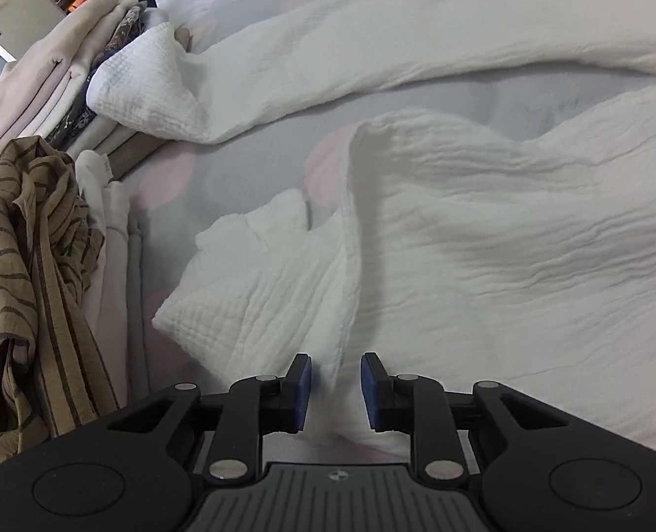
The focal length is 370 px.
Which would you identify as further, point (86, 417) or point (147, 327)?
point (147, 327)

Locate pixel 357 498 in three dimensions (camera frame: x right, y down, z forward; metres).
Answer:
(0.005, 0.039, 0.052)

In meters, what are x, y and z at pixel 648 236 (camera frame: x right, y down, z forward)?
(0.176, -0.017, 0.144)

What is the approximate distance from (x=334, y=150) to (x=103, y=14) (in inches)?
14.16

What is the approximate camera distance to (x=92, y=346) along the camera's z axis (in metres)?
0.140

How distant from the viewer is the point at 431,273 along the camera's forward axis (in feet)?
0.581

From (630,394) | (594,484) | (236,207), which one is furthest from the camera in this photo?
(236,207)

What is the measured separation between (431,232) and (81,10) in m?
0.440

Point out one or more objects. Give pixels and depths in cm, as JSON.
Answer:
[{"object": "white crinkled trousers", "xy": [508, 262], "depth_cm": 16.8}]

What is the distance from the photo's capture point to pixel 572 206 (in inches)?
6.34

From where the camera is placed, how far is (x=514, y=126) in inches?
8.09

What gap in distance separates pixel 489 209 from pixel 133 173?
13.03 inches

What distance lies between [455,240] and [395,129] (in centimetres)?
6.7

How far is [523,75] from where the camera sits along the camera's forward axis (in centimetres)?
21.8

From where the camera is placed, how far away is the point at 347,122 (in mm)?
252

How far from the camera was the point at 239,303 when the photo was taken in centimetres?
18.0

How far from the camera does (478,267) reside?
0.572 ft

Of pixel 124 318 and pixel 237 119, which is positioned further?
pixel 237 119
